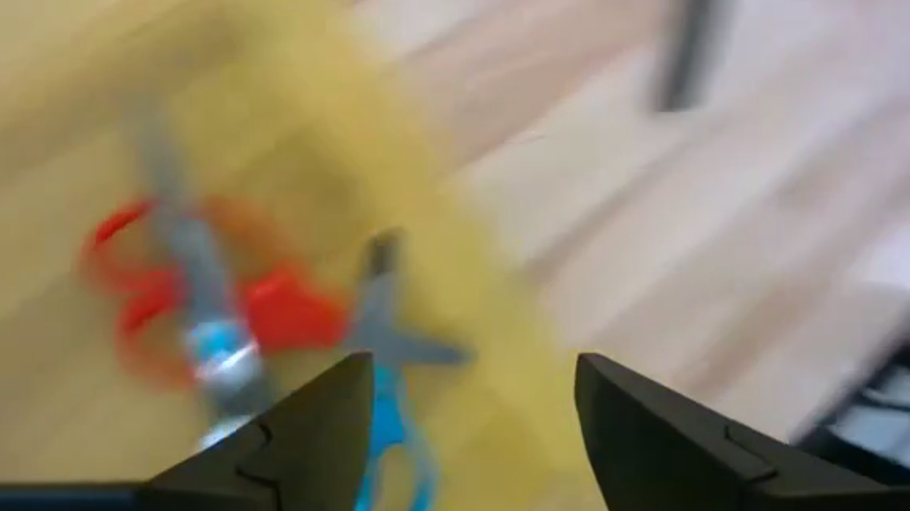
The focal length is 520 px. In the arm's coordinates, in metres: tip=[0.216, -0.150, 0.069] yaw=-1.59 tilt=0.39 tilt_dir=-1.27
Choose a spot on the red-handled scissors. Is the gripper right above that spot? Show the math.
Red-handled scissors: pixel (297, 318)
Where the gripper would land: (380, 290)
Error right in the image: about -0.029 m
Error up in the image: about -0.006 m
Image right, in the arm's axes = (cos(yaw), sin(yaw)) = (cos(-1.59), sin(-1.59)) = (-0.019, -1.000)
Image up, in the arm's axes = (-sin(yaw), cos(yaw)) = (1.000, -0.019)
Move = error right * image right + error up * image up = -0.029 * (-0.019, -1.000) + (-0.006) * (1.000, -0.019) = (-0.005, 0.029) m
Goal = tip + move = (0.216, -0.150) + (-0.005, 0.029) = (0.211, -0.121) m
Distance to move = sqrt((-0.005)^2 + 0.029^2) = 0.029 m
Lined up (within 0.02 m)? 0.029 >= 0.02, so no
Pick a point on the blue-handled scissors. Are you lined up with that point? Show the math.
Blue-handled scissors: pixel (398, 348)
Where the gripper would land: (380, 290)
Error right in the image: about 0.005 m
Error up in the image: about -0.022 m
Image right, in the arm's axes = (cos(yaw), sin(yaw)) = (cos(-1.59), sin(-1.59)) = (-0.019, -1.000)
Image up, in the arm's axes = (-sin(yaw), cos(yaw)) = (1.000, -0.019)
Move = error right * image right + error up * image up = 0.005 * (-0.019, -1.000) + (-0.022) * (1.000, -0.019) = (-0.022, -0.005) m
Goal = tip + move = (0.216, -0.150) + (-0.022, -0.005) = (0.194, -0.155) m
Distance to move = sqrt((-0.022)^2 + (-0.005)^2) = 0.023 m
Lined up (within 0.02 m)? 0.023 >= 0.02, so no
